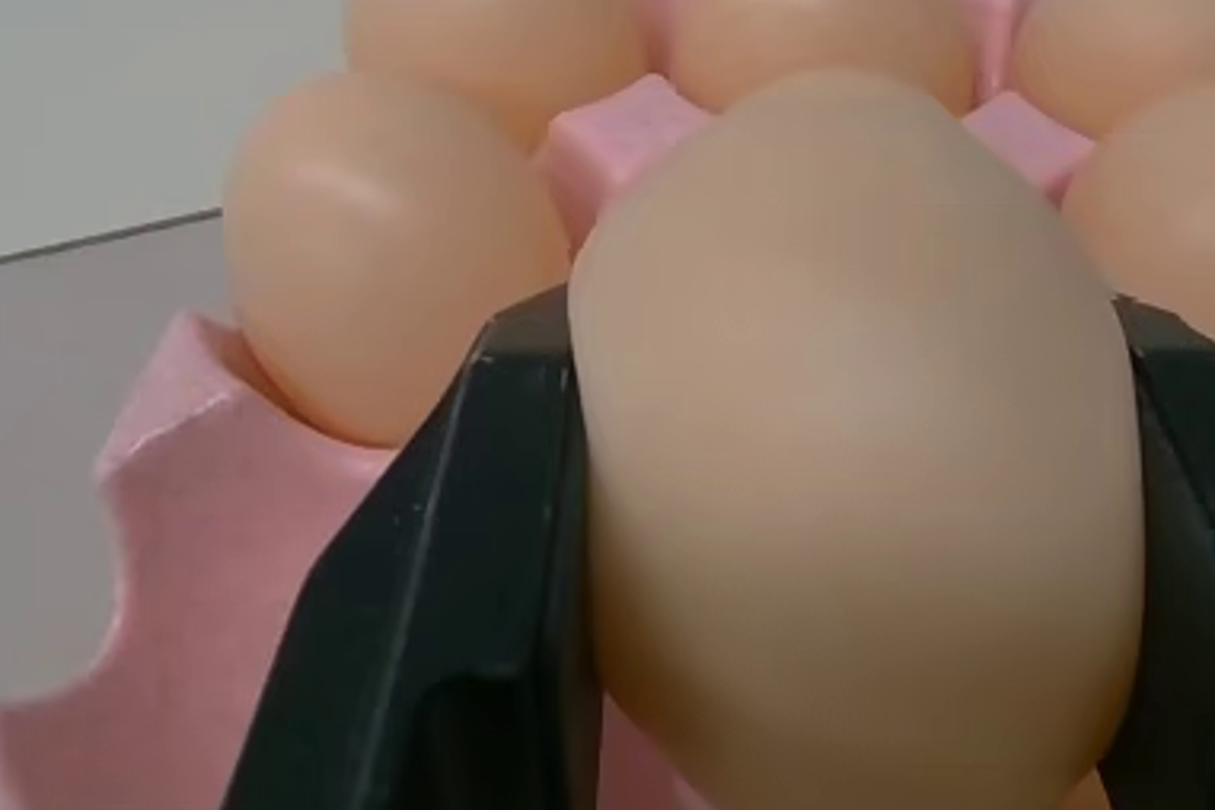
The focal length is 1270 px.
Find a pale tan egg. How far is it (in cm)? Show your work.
Pixel: (387, 224)
Endpoints: (258, 357), (485, 120)
Size in the image = sqrt((485 - 258)^2 + (357 - 120)^2) = 328 px
True size: about 3.5 cm
Distance = focal length * true size / size in the image = 1270 * 3.5 / 328 = 13.6 cm
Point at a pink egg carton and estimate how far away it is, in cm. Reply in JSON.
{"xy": [189, 537], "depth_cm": 12.4}
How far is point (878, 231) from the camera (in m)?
0.07
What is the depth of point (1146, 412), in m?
0.07
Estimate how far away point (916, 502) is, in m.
0.07
